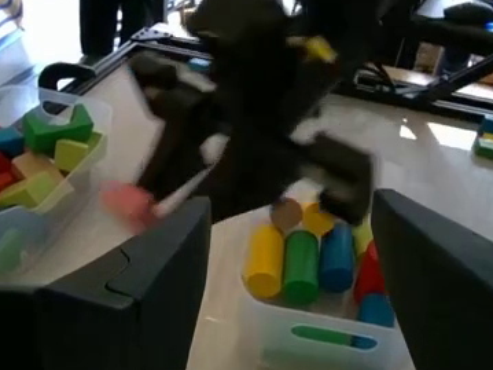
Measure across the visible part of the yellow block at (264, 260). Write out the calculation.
Actual size: about 3.1 cm
Edge pixels: (246, 259), (281, 262)
Apparent size = sqrt((281 - 246)^2 + (262 - 259)^2) = 35 px
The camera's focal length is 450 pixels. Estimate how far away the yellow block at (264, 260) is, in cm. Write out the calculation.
Distance = focal length * actual size / apparent size = 450 * 3.1 / 35 = 39.9 cm
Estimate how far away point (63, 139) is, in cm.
43.6
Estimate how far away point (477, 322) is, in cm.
6.5
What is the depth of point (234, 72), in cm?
24.1
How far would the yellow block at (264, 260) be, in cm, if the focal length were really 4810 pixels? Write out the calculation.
Distance = focal length * actual size / apparent size = 4810 * 3.1 / 35 = 426.0 cm
